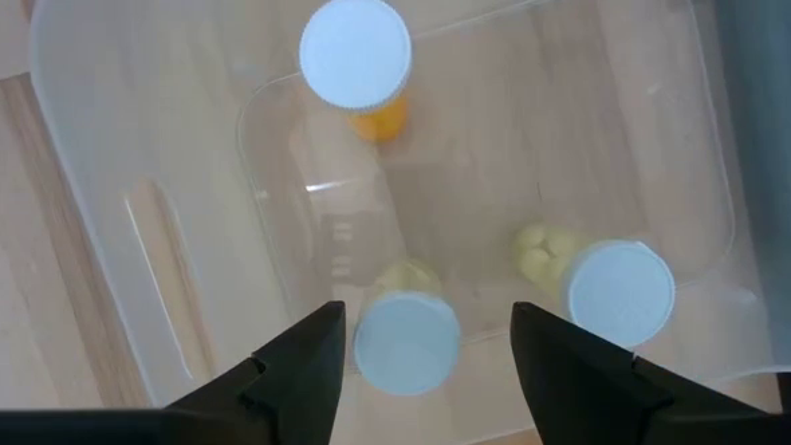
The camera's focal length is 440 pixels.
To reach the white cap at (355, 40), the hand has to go left.
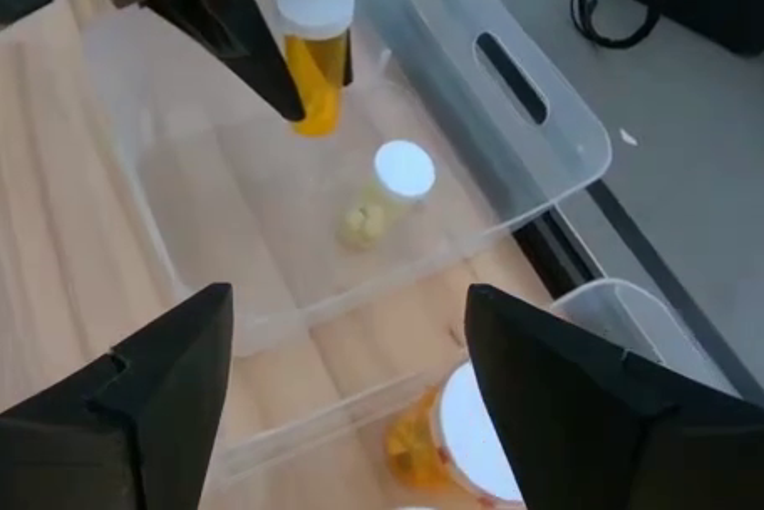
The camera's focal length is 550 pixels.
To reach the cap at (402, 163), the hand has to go right.
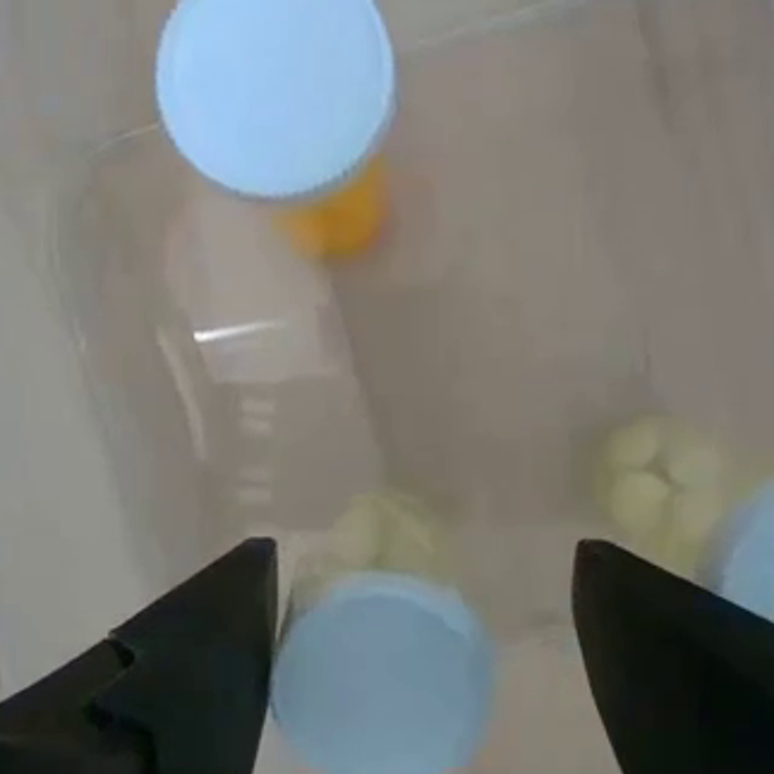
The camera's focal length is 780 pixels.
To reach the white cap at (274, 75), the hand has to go left.
